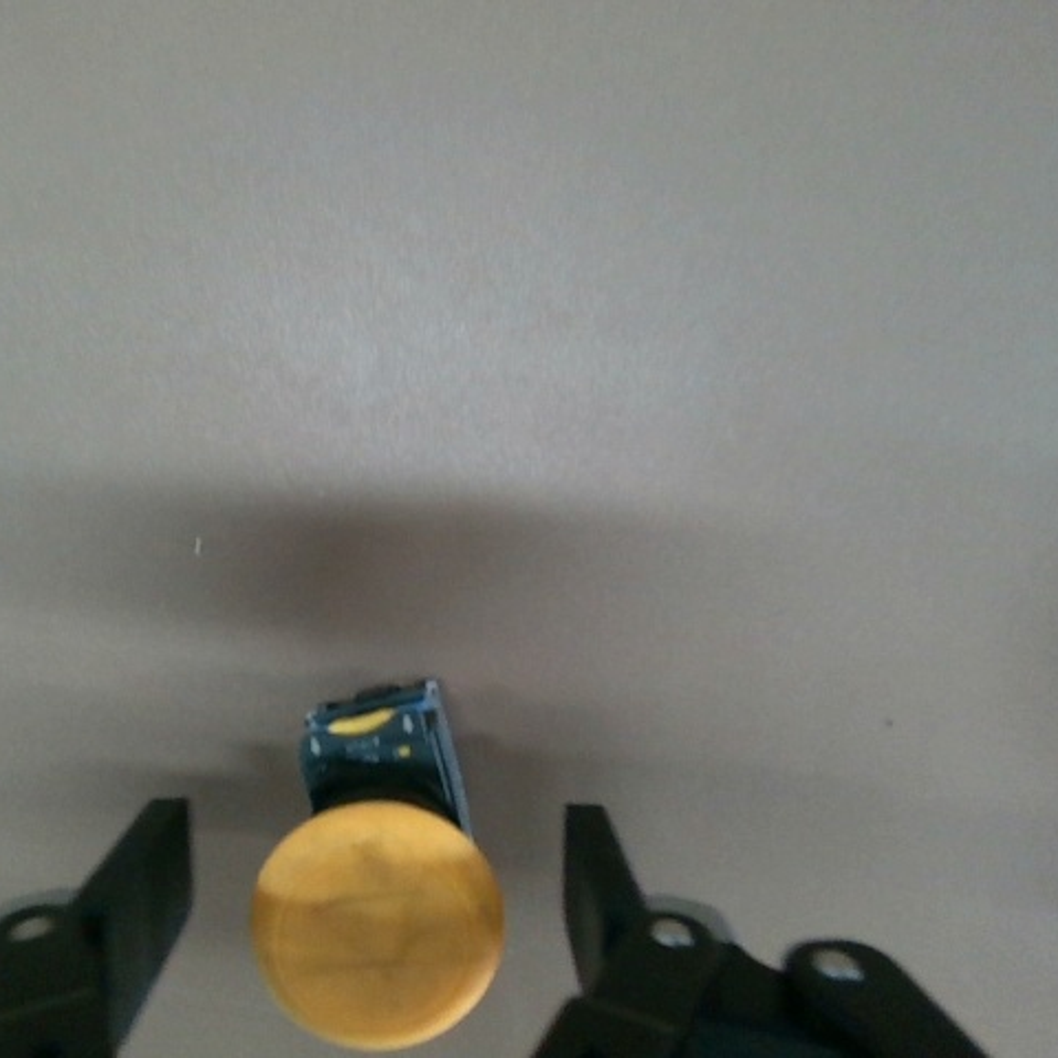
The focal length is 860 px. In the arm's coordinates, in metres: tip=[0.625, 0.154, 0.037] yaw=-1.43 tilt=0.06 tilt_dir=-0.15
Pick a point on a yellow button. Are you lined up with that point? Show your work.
Yellow button: at (378, 902)
Where the gripper would land: (383, 842)
Gap right in the picture: about 0.001 m
Gap up in the picture: about 0.005 m, ignoring height (the point only appears below the landing spot because of the viewpoint)
Picture right, in the arm's axes = (cos(yaw), sin(yaw)) = (cos(-1.43), sin(-1.43)) = (0.140, -0.990)
Picture up, in the arm's axes = (-sin(yaw), cos(yaw)) = (0.990, 0.140)
Move = gap right * picture right + gap up * picture up = 0.001 * (0.140, -0.990) + 0.005 * (0.990, 0.140) = (0.005, 0.000) m
Target = tip + move = (0.625, 0.154) + (0.005, 0.000) = (0.630, 0.154) m
Distance to move = sqrt(0.005^2 + 0.000^2) = 0.005 m
Lined up (within 0.02 m)? 0.005 < 0.02, so yes
